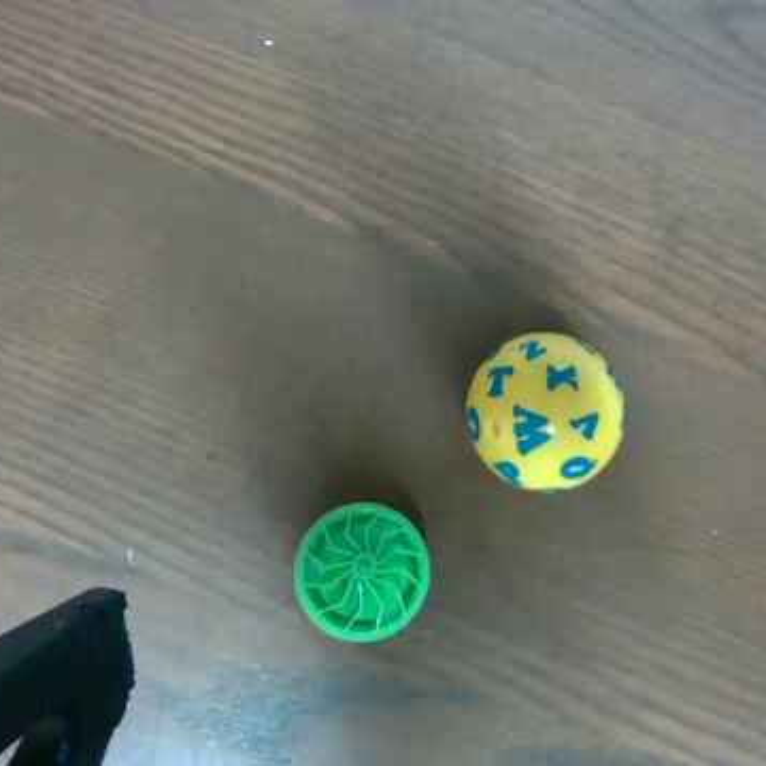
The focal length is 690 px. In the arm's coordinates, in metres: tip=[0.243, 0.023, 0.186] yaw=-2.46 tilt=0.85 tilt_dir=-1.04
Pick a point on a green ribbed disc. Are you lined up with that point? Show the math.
Green ribbed disc: at (362, 564)
Where the gripper would land if it went straight down: (359, 649)
Offset right in the image ~ -0.002 m
Offset up in the image ~ 0.030 m
Image right, in the arm's axes = (cos(yaw), sin(yaw)) = (cos(-2.46), sin(-2.46)) = (-0.777, -0.630)
Image up, in the arm's axes = (-sin(yaw), cos(yaw)) = (0.630, -0.777)
Move = offset right * image right + offset up * image up = -0.002 * (-0.777, -0.630) + 0.030 * (0.630, -0.777) = (0.020, -0.022) m
New position = tip + move = (0.243, 0.023) + (0.020, -0.022) = (0.263, 0.001) m
Length of the move = sqrt(0.020**2 + (-0.022)**2) = 0.030 m
Lined up (within 0.02 m)? 0.030 >= 0.02, so no
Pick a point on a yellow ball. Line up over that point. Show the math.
Yellow ball: at (545, 394)
Where the gripper would land if it went straight down: (359, 649)
Offset right in the image ~ 0.060 m
Offset up in the image ~ 0.089 m
Image right, in the arm's axes = (cos(yaw), sin(yaw)) = (cos(-2.46), sin(-2.46)) = (-0.777, -0.630)
Image up, in the arm's axes = (-sin(yaw), cos(yaw)) = (0.630, -0.777)
Move = offset right * image right + offset up * image up = 0.060 * (-0.777, -0.630) + 0.089 * (0.630, -0.777) = (0.009, -0.107) m
New position = tip + move = (0.243, 0.023) + (0.009, -0.107) = (0.252, -0.084) m
Length of the move = sqrt(0.009**2 + (-0.107)**2) = 0.107 m
Already lined up (within 0.02 m)? 0.107 >= 0.02, so no
